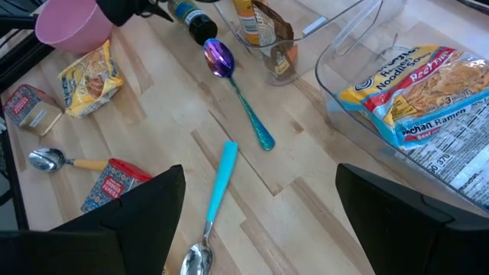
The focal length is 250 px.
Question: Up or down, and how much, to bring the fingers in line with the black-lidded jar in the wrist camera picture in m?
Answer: 0.097 m up

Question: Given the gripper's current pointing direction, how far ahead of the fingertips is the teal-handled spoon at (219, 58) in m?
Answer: 0.305 m

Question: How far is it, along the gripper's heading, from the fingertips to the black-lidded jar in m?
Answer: 0.352 m

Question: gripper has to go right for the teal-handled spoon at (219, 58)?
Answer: no

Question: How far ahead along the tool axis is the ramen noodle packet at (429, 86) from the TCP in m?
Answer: 0.150 m

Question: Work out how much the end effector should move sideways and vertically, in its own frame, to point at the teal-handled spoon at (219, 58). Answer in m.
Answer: 0.048 m left; 0.032 m up

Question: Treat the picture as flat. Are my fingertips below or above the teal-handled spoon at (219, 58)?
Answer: below

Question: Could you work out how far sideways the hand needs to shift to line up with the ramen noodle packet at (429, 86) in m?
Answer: 0.172 m right

